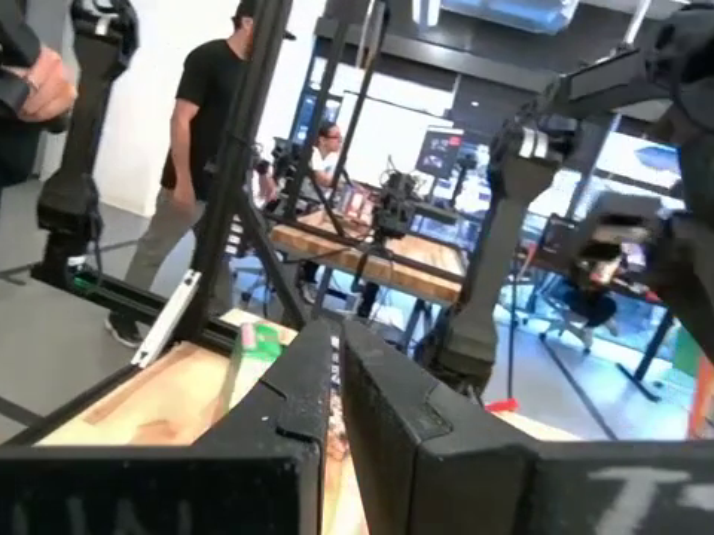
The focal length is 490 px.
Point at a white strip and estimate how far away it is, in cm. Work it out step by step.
Location: (167, 321)
Endpoints: (139, 367), (198, 272)
Span in pixels = sqrt((198 - 139)^2 + (367 - 272)^2) = 112 px
Real span: about 15.3 cm
Depth = focal length * real span / span in pixels = 490 * 15.3 / 112 = 66.9 cm
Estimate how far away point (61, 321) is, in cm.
244.0
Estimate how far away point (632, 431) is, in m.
2.994
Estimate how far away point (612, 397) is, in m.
3.475
